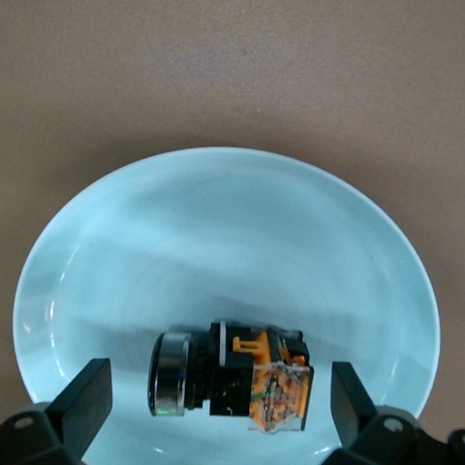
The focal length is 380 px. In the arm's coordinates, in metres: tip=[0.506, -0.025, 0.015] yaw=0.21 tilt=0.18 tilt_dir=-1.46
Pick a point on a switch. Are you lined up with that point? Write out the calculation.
Switch: pixel (232, 383)
Spot straight below the gripper: (224, 370)
Offset right in the image ≈ 0.005 m
Offset up in the image ≈ 0.003 m
Image right, in the arm's axes = (cos(yaw), sin(yaw)) = (cos(0.21), sin(0.21)) = (0.978, 0.208)
Image up, in the arm's axes = (-sin(yaw), cos(yaw)) = (-0.208, 0.978)
Move = offset right * image right + offset up * image up = 0.005 * (0.978, 0.208) + 0.003 * (-0.208, 0.978) = (0.004, 0.004) m
Goal = tip + move = (0.506, -0.025) + (0.004, 0.004) = (0.510, -0.021) m
Length of the move = sqrt(0.004^2 + 0.004^2) = 0.006 m
Lined up (within 0.02 m)? 0.006 < 0.02, so yes
